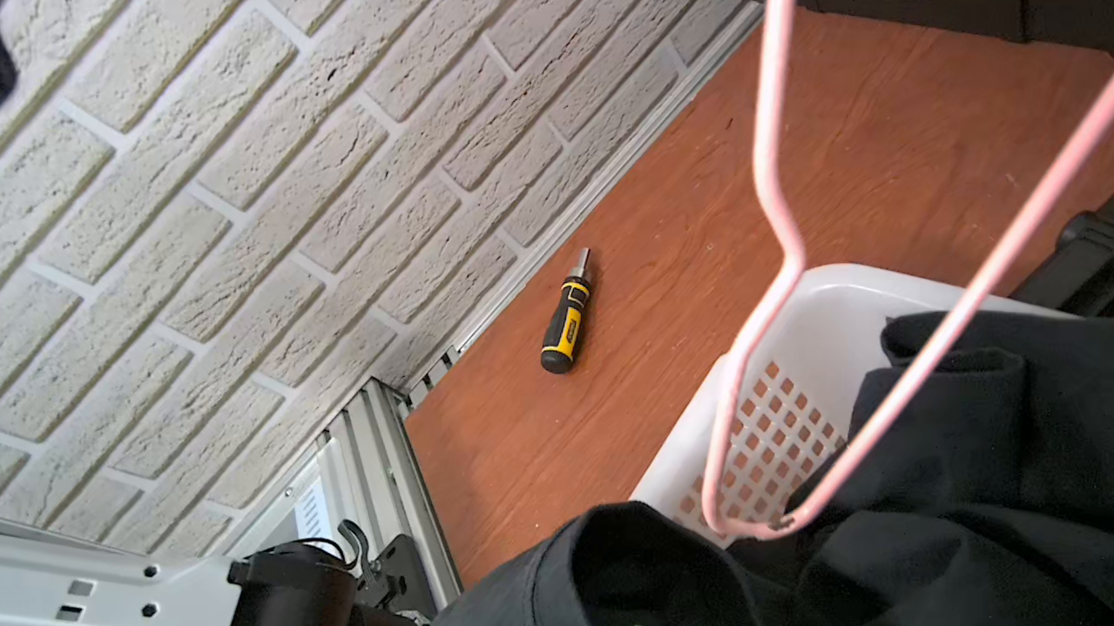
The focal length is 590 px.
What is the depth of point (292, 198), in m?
0.537
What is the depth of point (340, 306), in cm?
60.7
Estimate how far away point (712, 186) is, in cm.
51.0
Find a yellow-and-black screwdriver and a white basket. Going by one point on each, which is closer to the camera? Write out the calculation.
Yellow-and-black screwdriver: at (563, 333), depth: about 48.6 cm
White basket: at (820, 351), depth: about 28.6 cm
Comparison: 28.6 < 48.6
Closer: white basket
